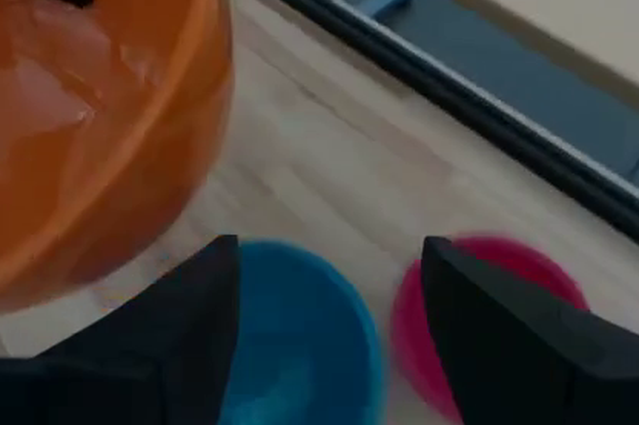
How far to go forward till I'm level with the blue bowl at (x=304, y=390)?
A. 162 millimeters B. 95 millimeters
A
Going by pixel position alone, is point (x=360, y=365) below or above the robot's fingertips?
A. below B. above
A
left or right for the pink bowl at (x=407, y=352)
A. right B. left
A
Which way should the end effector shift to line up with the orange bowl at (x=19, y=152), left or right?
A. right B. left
B
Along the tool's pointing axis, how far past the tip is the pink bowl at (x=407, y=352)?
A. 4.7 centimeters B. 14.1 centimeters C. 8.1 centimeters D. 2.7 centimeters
B
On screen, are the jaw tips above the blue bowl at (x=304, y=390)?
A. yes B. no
A
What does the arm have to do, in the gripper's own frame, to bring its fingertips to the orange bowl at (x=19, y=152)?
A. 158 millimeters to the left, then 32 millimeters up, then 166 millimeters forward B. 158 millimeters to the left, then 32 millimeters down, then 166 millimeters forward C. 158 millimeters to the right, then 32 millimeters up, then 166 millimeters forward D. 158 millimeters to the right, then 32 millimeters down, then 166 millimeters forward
B
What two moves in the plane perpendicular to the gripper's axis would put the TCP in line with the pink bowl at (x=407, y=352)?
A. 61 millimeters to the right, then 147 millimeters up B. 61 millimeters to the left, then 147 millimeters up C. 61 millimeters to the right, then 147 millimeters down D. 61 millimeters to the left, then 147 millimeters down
C
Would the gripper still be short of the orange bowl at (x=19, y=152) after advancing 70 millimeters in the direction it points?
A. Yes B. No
A
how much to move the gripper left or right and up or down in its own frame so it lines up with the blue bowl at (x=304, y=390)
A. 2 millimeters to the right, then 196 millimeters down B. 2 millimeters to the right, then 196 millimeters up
A
